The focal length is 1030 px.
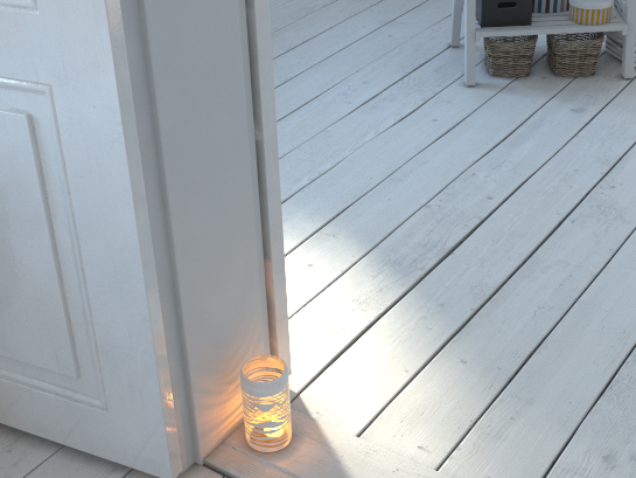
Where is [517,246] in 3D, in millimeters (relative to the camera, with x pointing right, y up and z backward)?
(490, -17, -2569)

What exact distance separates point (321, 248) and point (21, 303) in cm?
95

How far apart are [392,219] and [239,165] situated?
0.98 m

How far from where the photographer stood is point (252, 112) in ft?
5.90

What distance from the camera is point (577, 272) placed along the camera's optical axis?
2.46 metres

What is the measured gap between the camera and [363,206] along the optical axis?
277 centimetres

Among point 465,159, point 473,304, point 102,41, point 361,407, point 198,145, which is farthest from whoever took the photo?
point 465,159

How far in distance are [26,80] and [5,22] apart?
0.09 metres

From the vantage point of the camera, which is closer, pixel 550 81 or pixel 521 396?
pixel 521 396

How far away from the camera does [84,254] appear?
1.68 meters

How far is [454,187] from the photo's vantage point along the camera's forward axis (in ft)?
9.32

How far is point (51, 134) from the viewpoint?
5.21 ft

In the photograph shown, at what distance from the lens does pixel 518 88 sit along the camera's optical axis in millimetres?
3423

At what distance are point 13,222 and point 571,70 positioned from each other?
2.28 metres

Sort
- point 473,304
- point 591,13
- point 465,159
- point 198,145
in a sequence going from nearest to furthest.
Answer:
point 198,145 → point 473,304 → point 465,159 → point 591,13

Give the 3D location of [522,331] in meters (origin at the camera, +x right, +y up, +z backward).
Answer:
(0.44, -0.20, -2.26)

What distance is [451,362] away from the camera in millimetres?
2174

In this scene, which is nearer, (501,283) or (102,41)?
(102,41)

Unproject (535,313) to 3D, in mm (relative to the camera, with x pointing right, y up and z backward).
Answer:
(481, -166, -2322)

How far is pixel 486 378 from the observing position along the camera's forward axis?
2126 mm

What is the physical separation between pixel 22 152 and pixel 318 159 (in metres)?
1.48

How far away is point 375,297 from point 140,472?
0.73 metres
